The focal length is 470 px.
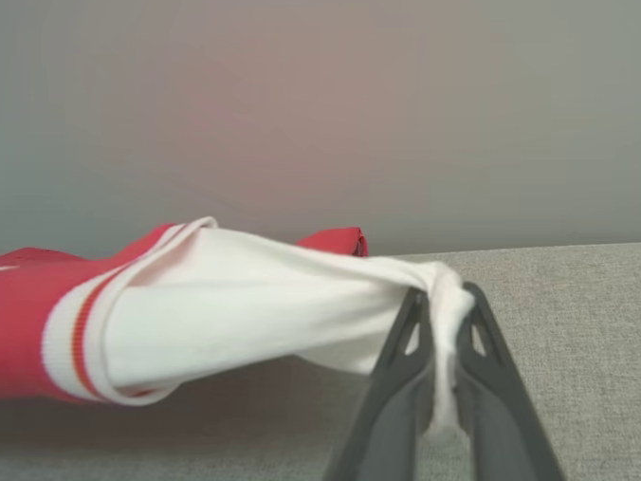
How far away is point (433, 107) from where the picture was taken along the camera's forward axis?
35.5 centimetres

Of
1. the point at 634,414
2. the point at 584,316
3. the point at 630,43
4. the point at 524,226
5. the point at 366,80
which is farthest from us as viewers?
the point at 524,226

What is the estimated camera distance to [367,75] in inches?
13.87

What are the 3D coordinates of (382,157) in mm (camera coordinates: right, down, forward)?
(53, -70, 396)

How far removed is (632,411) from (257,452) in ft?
0.493

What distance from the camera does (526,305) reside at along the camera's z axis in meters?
0.213

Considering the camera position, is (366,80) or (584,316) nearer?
(584,316)

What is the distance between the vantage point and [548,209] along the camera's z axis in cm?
38.6

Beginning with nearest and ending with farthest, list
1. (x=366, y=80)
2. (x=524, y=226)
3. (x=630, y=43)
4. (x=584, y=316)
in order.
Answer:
1. (x=584, y=316)
2. (x=630, y=43)
3. (x=366, y=80)
4. (x=524, y=226)

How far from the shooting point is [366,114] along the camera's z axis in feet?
1.227

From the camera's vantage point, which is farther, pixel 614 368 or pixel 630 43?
pixel 630 43

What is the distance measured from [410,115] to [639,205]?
8.58 inches

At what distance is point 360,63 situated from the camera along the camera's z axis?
1.141ft

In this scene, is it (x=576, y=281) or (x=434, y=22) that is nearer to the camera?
(x=576, y=281)

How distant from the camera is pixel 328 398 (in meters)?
0.203

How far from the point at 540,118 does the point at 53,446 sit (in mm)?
357

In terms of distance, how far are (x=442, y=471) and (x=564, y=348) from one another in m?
0.077

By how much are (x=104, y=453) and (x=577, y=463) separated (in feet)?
0.629

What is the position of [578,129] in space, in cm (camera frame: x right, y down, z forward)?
(20.2, -8.9, 33.4)

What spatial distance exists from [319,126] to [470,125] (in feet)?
0.407

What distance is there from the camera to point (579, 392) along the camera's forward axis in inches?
6.69

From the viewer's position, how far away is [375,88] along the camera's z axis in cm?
35.7

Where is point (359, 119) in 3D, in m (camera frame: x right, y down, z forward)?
(0.032, -0.098, 0.379)
